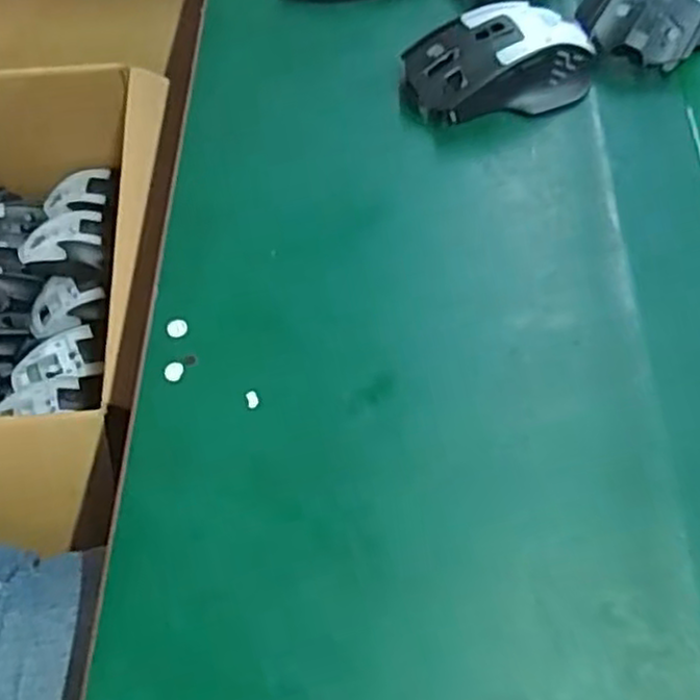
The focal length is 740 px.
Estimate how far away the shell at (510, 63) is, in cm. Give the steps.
Endpoints: (401, 74), (597, 54)
Physical size ≈ 11.8 cm
Size in pixels = √((597 − 401)² + (74 − 54)²) = 197 px
Distance = focal length × physical size / size in pixels = 740 × 11.8 / 197 = 44.3 cm
